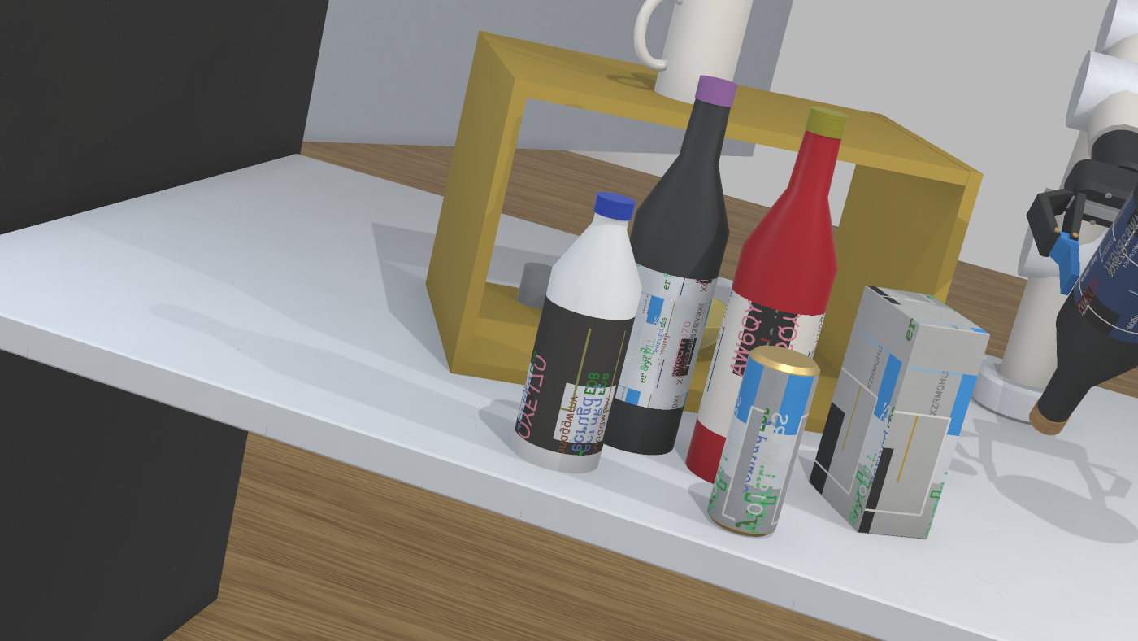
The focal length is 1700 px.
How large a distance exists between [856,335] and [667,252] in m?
0.167

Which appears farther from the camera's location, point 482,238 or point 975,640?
point 482,238

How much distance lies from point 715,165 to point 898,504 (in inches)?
11.75

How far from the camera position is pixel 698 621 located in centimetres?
259.3

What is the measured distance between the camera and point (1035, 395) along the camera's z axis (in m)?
1.698

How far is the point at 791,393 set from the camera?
47.89 inches

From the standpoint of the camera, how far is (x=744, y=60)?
6.693 m

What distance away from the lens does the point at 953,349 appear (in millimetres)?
1278

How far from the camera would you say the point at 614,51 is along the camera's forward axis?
613.2cm

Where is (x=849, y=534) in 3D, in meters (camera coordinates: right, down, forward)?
(0.214, 0.164, 1.301)

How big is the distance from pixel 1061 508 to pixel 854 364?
0.274m

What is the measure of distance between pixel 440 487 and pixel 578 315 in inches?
6.51

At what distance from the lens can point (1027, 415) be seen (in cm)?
170.3

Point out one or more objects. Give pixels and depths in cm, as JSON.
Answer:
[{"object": "can", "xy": [762, 440], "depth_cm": 122.6}]

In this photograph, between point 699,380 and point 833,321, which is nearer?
point 699,380

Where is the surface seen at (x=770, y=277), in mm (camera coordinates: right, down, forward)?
(154, -32, 1292)

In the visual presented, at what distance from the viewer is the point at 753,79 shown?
6773 mm

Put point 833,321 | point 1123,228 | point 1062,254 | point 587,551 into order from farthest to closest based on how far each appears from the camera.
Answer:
point 587,551 → point 833,321 → point 1062,254 → point 1123,228
